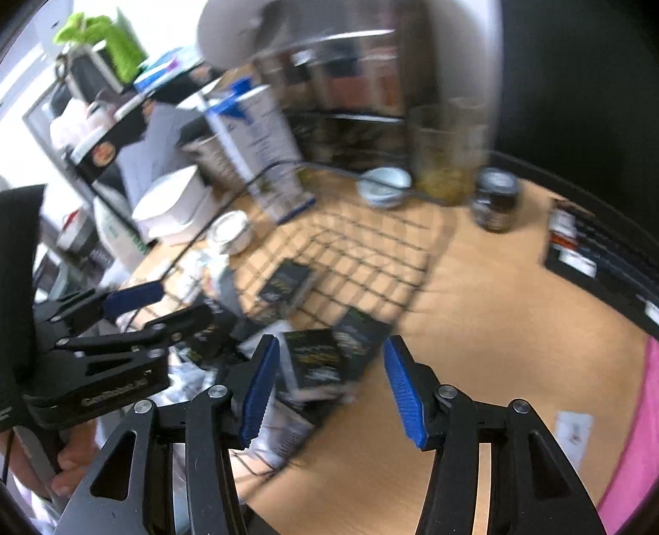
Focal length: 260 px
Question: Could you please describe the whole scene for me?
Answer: A cluttered light wooden desk is seen from above two black gripper fingers with blue pads. A black wire basket in the middle holds dark packets and other wrappers, with jars and other containers around it. Another black gripper with a person's hand near it is on the left, and part of a dark screen and a keyboard are on the right.

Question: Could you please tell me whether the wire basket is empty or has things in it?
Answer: The wire basket has things in it.

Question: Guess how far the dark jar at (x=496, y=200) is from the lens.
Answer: 25.7cm

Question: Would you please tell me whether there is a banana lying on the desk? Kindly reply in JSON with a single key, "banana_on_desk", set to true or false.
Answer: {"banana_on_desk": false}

